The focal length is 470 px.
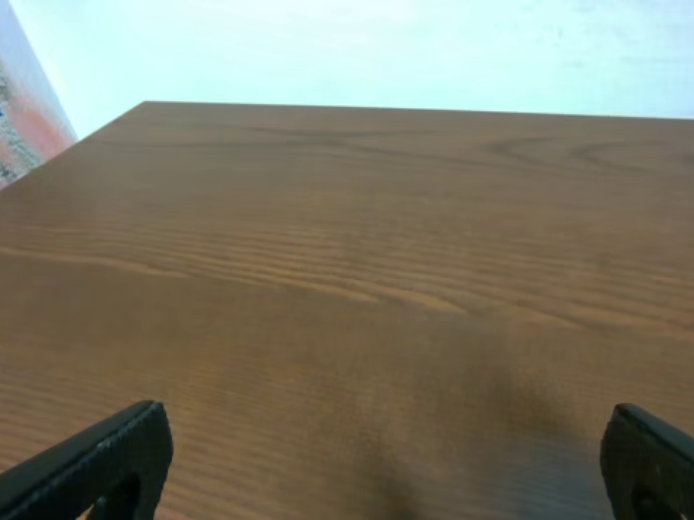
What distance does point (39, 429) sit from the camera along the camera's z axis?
288mm

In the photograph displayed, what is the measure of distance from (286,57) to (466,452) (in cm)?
58.0

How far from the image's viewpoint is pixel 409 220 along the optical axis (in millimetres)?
410

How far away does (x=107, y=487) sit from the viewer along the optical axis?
79 millimetres

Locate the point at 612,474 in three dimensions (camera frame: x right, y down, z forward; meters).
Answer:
(0.052, 0.042, 0.088)

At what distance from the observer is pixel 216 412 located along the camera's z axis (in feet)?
0.927

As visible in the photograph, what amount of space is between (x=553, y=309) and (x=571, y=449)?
10.2 centimetres

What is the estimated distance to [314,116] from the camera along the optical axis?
61.8 centimetres

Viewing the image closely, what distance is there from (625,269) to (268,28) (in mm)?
540

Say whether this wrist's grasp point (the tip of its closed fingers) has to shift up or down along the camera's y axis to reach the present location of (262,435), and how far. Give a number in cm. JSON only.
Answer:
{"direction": "down", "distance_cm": 6.5}

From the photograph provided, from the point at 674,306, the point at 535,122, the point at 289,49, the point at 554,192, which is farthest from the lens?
the point at 289,49

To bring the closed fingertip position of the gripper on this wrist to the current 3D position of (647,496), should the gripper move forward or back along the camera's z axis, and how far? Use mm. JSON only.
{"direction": "back", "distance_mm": 18}

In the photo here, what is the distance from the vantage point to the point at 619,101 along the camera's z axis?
0.547m

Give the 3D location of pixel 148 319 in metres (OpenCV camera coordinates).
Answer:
(-0.143, 0.043, 0.351)

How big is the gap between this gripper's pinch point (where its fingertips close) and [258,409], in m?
0.201

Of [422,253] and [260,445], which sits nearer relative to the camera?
[260,445]

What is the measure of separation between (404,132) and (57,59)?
23.53 inches

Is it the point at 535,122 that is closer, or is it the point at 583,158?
the point at 583,158

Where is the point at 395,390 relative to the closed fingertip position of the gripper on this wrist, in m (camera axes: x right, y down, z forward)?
(0.023, 0.044, 0.183)

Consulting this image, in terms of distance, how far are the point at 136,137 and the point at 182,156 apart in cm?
10.2

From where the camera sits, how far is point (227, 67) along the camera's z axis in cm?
69.0

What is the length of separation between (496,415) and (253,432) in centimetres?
13.7

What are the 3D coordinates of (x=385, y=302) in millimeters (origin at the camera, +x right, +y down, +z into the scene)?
(28, 31, 336)

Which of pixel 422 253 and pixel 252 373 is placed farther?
pixel 422 253

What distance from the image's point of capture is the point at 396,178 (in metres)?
0.469

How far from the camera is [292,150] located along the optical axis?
543 mm

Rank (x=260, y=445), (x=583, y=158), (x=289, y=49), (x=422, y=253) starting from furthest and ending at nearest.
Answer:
(x=289, y=49)
(x=583, y=158)
(x=422, y=253)
(x=260, y=445)
